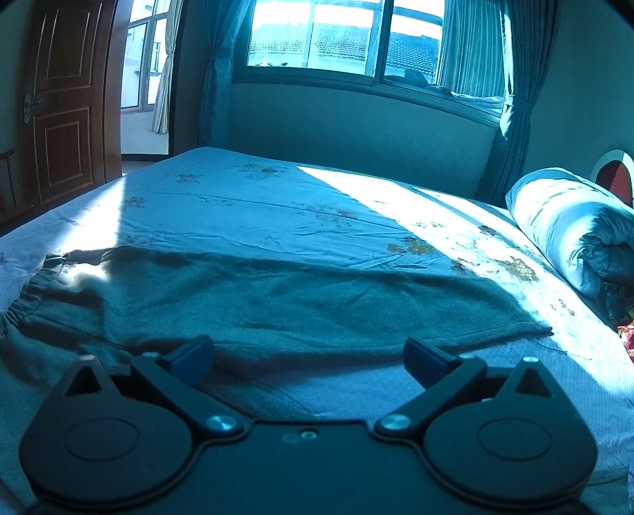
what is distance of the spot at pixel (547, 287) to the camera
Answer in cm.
The scene depth at the spot at pixel (547, 287) is 52.4 cm.
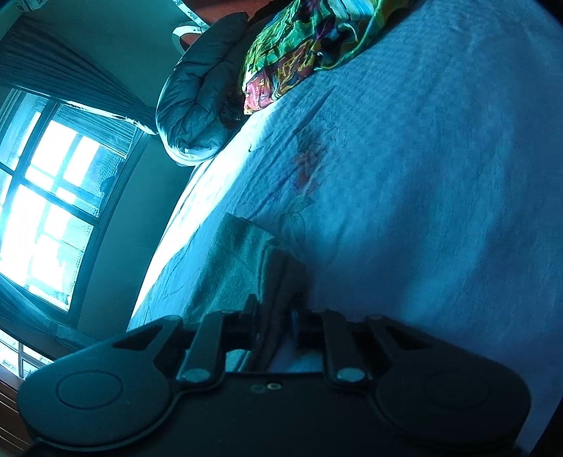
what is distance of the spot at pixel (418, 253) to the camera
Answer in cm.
The scene depth at the spot at pixel (418, 253) is 9.4 cm.
